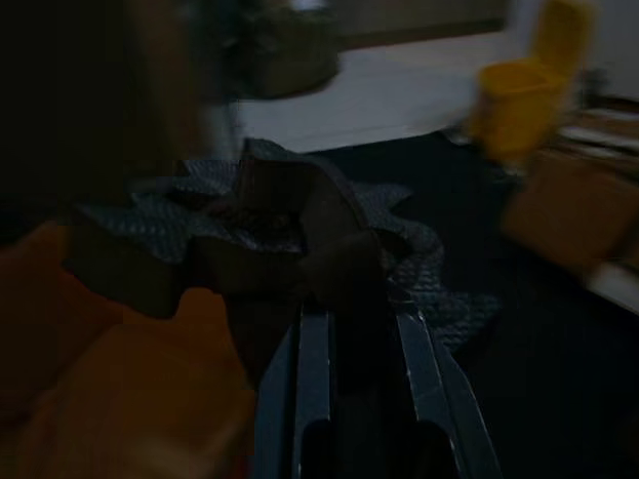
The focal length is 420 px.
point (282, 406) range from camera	6.9 centimeters
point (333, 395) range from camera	7.1 centimeters
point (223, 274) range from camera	11.2 centimeters
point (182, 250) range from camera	10.4 centimeters
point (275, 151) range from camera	11.1 centimeters
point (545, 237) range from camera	100.3 centimeters
